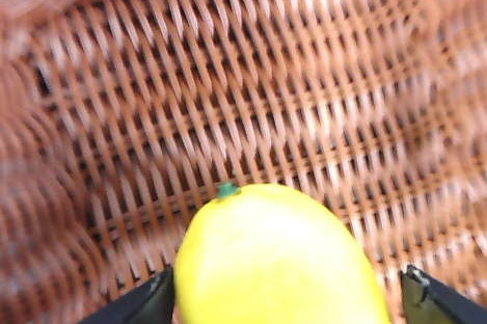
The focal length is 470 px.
Quick sanity check: is the brown wicker basket at (314, 73) closer than 20 cm to the end effector tips?
yes
